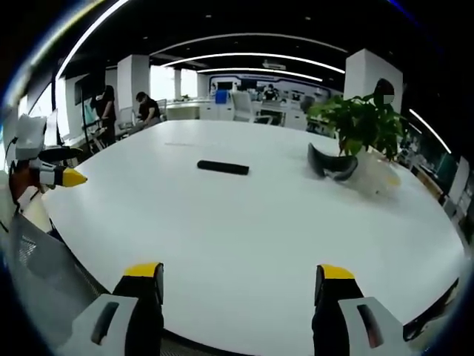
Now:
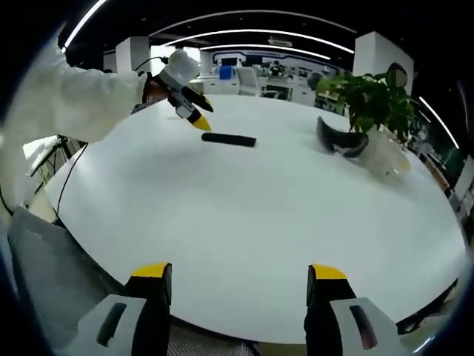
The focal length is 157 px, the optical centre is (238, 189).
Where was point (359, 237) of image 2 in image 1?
[349, 257]
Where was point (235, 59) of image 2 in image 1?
[230, 83]
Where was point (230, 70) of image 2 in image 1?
[226, 95]
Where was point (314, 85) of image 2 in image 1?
[306, 109]
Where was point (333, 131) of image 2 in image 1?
[324, 156]
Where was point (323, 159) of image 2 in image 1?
[314, 183]
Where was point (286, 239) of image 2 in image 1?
[278, 263]
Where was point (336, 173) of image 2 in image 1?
[326, 197]
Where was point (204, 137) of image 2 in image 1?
[200, 164]
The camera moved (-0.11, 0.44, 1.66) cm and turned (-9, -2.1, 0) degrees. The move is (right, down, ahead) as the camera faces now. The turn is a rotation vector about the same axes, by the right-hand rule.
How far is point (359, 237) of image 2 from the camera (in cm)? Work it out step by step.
Same point in image 1: (349, 257)
Lens distortion: too large to triangulate
Depth ≈ 19.6 cm
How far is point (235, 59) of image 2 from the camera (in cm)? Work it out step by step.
Same point in image 1: (230, 83)
Lens distortion: too large to triangulate
Depth ≈ 368.2 cm
